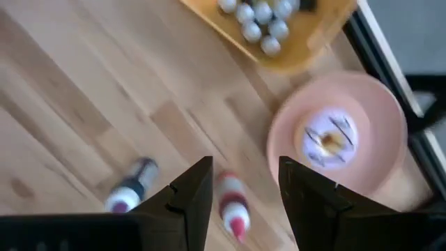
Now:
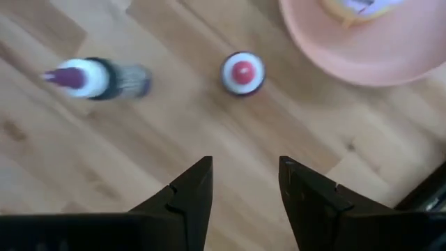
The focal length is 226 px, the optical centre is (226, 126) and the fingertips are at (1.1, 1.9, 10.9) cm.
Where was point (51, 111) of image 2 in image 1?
[63, 179]
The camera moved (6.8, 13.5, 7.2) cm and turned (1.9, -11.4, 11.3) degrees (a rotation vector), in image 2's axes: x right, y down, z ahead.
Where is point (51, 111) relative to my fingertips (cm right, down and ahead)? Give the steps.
In image 1: (63, 179)
Lens distortion: small
Without the rotation = (63, 179) rotated by (-1.9, 11.4, -11.3) degrees = (134, 205)
Shift in y = 205 − 111 = 94 px
Pixels from centre = 205 − 126 = 79 px
Depth = (focal length × move down − pixels from centre × move ahead) / shift = (226 × 13.5 − 79 × 7.2) / 94 = (3051 − 568.8) / 94 = 2482.2 / 94 = 26.4 cm
Right of the camera ≈ -20.7 cm
Down from the camera ≈ -1.7 cm
From the fingertips = (right, down, depth) − fingertips = (-20.7, -1.7, 26.4) − (1.1, 1.9, 10.9) = (-21.8, -3.6, 15.5) cm
Between the fingers? no
